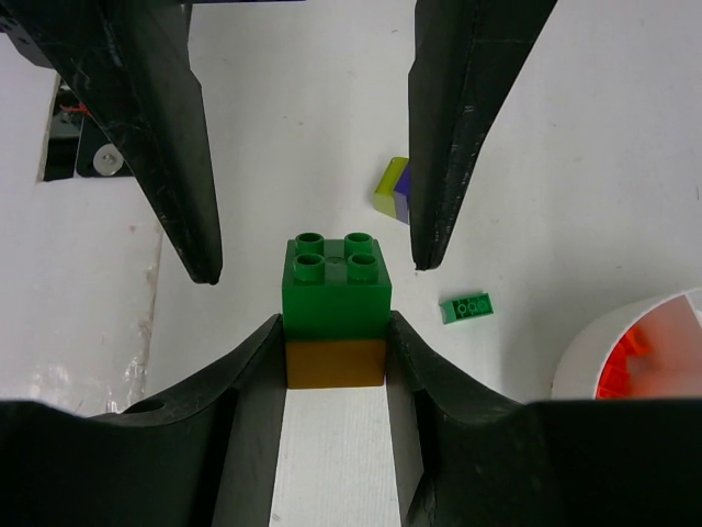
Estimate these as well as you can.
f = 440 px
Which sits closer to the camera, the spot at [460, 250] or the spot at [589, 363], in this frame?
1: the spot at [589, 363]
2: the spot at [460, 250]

1

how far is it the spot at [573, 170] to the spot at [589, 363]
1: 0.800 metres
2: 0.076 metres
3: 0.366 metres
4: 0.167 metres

4

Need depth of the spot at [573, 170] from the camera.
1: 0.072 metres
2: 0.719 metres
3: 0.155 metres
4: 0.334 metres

4

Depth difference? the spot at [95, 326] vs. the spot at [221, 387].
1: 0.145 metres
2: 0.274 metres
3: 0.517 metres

2

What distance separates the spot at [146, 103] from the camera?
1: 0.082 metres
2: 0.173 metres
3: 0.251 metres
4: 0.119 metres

1

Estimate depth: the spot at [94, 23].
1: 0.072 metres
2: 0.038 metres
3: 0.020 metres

1

